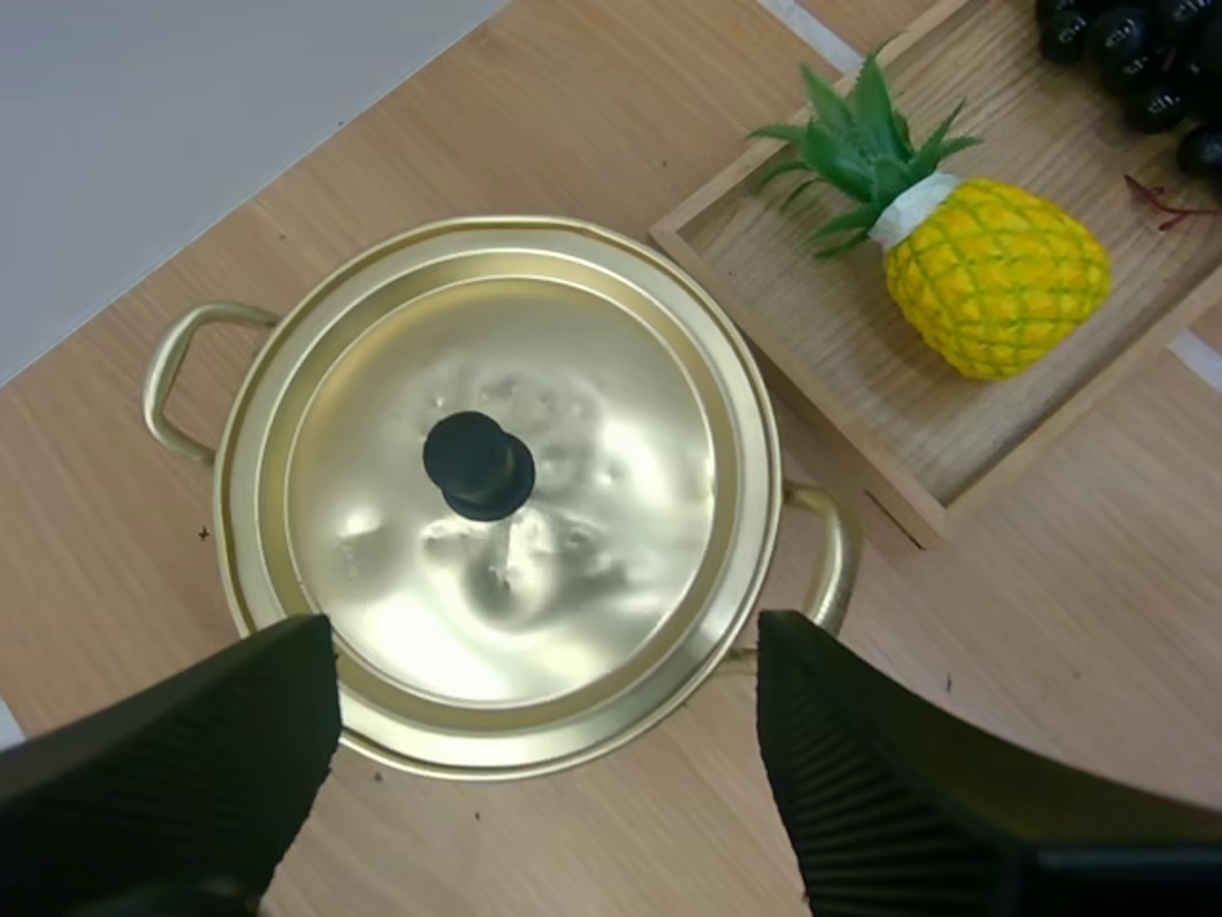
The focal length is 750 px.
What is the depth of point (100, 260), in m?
0.333
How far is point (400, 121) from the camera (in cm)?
34.2
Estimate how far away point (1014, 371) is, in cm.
25.1
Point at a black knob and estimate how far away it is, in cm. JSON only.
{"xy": [480, 465], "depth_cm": 19.5}
